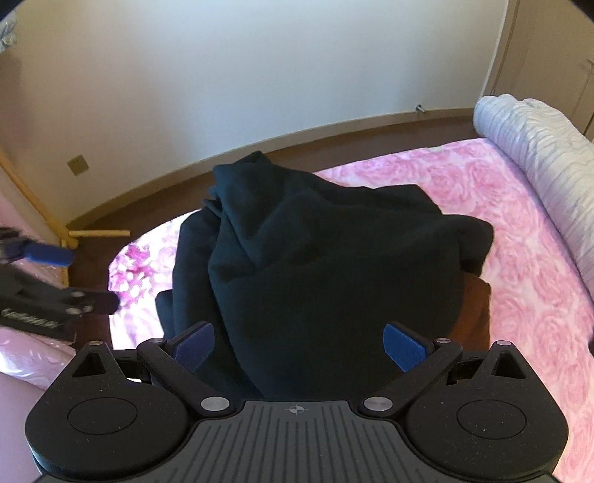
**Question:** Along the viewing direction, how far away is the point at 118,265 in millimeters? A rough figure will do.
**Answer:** 329

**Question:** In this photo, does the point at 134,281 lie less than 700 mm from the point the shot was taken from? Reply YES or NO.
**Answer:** YES

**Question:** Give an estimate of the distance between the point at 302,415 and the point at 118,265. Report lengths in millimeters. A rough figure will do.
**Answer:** 366

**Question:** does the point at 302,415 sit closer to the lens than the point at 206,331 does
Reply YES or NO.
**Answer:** YES

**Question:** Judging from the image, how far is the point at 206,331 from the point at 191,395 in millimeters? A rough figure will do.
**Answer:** 62

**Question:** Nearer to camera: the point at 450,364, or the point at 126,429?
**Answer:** point at 126,429

